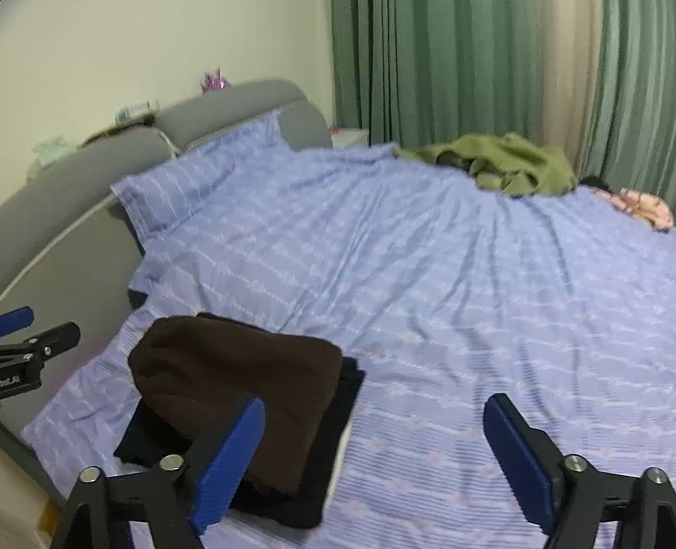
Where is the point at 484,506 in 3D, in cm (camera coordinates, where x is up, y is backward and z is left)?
(-30.6, -31.3, -18.7)

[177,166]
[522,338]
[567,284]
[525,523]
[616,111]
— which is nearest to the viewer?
[525,523]

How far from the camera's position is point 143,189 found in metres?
0.702

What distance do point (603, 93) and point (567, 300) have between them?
1.781m

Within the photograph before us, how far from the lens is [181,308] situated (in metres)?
0.578

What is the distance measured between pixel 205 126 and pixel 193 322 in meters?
0.870

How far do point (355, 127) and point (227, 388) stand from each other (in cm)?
219.1

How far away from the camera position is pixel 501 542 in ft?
0.873

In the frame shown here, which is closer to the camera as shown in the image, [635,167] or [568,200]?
[568,200]

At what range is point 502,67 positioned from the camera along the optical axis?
152.3 cm

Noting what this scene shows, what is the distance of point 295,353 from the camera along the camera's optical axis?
1.230ft

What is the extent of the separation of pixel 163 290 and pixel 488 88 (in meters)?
2.069

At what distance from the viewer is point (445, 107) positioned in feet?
6.080

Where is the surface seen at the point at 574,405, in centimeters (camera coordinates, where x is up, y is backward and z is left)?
(-20.7, -39.0, -38.4)

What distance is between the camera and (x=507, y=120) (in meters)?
1.726

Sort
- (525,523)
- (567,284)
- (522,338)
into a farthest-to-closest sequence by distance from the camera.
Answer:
1. (567,284)
2. (522,338)
3. (525,523)

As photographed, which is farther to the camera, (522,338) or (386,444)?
(522,338)

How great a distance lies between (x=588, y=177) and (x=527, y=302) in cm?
135.8

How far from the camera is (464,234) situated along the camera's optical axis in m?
0.791

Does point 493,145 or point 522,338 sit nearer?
point 522,338

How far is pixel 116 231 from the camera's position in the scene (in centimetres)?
69.0

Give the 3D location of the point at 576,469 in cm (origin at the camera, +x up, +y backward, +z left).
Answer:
(-5.2, -5.8, -6.5)

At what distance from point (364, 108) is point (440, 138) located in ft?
1.869
